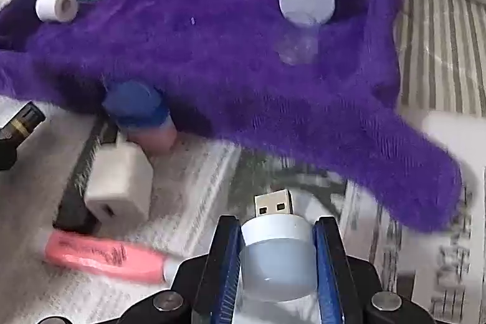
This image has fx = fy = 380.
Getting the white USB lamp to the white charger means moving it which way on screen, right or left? left
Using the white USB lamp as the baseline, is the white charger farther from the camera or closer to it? farther
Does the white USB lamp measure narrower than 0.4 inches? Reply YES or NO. NO
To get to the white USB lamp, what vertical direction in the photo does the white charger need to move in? down
